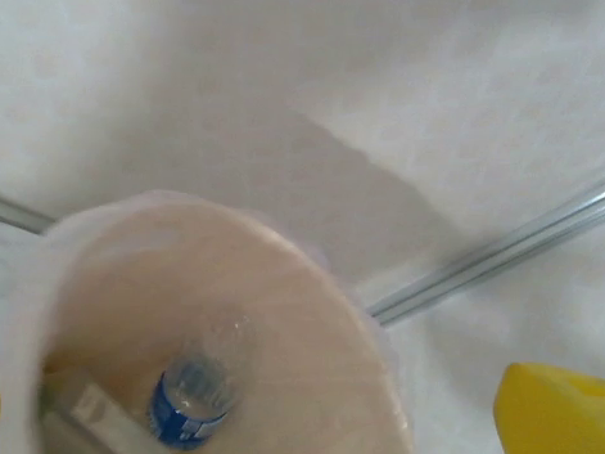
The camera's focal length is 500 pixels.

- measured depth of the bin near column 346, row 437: 14.4 in
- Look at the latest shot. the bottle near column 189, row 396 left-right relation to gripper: Left
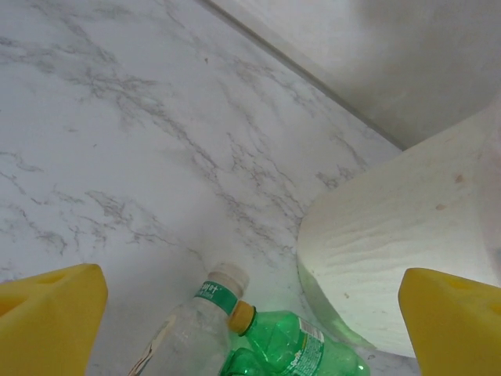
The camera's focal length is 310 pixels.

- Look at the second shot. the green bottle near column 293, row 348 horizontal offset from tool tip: 1.6 in to the right
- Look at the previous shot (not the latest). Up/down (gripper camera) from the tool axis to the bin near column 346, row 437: Down
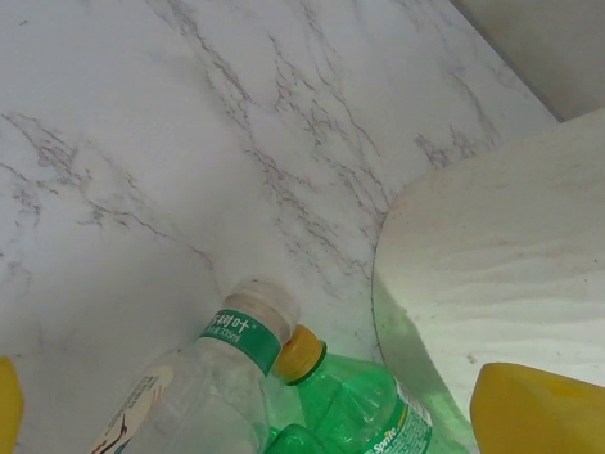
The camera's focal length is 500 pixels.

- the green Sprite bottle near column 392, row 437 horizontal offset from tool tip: 3.1 in to the right
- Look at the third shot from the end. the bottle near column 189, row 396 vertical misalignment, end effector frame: 9.9 in down
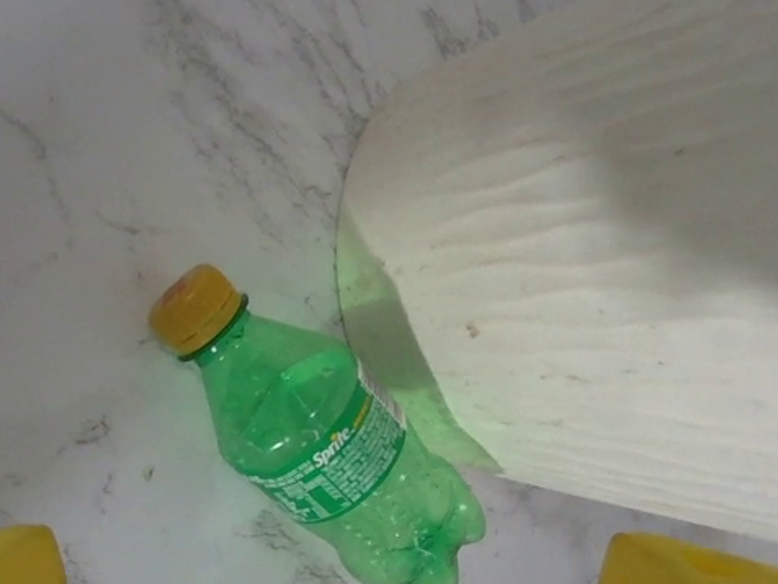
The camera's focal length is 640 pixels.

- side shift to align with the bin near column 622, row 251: 3.4 in to the right
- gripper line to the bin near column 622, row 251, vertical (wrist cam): 0.3 in up
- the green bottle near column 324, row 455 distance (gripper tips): 4.8 in
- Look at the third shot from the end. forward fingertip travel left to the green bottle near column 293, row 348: 4.3 in
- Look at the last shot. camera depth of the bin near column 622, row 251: 7.6 in
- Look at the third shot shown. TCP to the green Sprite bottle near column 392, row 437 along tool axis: 4.4 in
